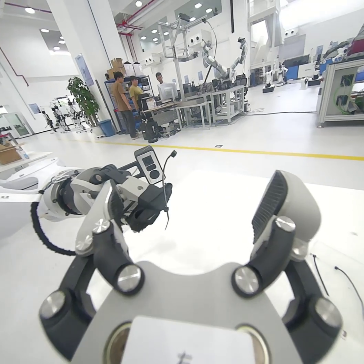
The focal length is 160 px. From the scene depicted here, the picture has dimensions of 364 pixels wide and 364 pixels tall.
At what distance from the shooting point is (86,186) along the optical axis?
0.174 m

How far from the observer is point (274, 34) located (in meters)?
4.380

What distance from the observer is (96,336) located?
0.049 meters

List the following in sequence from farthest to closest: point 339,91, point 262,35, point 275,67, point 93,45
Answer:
1. point 275,67
2. point 262,35
3. point 93,45
4. point 339,91

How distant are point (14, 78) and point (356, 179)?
826.7 cm

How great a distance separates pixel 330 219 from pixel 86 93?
19.685 ft

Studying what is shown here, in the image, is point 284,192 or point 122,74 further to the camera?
point 122,74

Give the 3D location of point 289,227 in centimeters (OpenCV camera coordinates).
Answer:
(4.8, 2.0, 6.7)

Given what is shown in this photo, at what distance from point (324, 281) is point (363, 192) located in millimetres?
322

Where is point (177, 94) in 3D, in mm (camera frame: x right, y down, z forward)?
(-124, -2358, 3946)

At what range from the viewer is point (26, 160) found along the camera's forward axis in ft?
6.829

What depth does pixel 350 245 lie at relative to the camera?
0.309 meters

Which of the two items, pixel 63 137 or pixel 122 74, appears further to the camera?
pixel 63 137

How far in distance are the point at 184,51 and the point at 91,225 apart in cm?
508.4

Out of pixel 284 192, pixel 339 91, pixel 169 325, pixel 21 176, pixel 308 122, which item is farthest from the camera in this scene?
pixel 308 122

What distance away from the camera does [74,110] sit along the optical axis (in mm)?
5328

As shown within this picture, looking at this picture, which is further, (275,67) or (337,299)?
(275,67)

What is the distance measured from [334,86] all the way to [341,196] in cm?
297.8

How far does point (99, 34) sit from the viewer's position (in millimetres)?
3927

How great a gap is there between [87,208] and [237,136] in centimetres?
313.2

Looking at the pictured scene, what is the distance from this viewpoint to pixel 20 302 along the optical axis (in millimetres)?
1135

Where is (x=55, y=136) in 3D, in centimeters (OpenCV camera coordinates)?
(-441.7, -163.2, 551.5)

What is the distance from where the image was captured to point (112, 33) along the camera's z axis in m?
4.070
